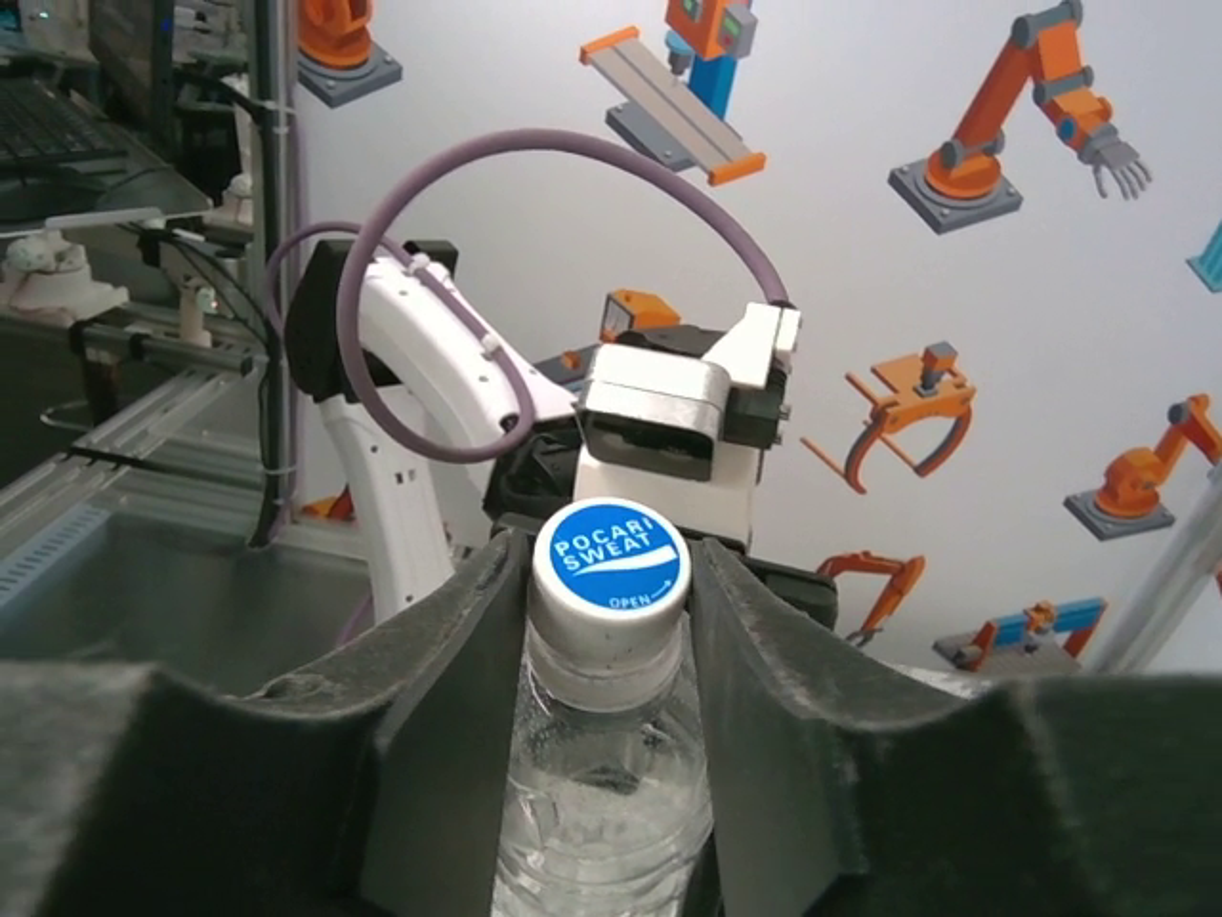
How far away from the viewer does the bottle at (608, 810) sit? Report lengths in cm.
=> That's 16.4 centimeters.
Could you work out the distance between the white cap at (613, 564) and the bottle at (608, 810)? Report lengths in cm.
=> It's about 6.6 centimeters.
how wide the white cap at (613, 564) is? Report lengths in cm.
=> Roughly 2.7 centimeters.
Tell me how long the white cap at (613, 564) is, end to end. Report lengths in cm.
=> It's about 4.1 centimeters long.
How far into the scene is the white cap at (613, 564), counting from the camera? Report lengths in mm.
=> I'd estimate 135 millimeters.
